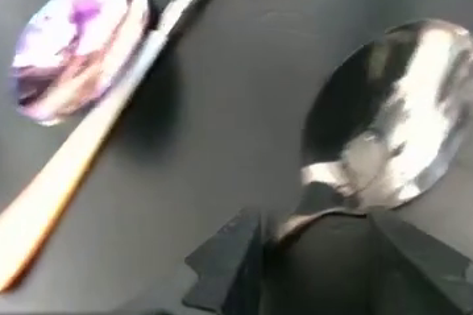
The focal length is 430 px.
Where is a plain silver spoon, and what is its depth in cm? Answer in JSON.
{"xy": [398, 131], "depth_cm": 12.0}
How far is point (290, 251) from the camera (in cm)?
11.9
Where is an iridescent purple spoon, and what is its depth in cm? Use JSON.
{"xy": [79, 34], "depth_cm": 12.5}
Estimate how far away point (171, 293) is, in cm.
6.2
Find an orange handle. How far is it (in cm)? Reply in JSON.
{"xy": [53, 189], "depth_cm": 13.6}
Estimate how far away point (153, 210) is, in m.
0.13
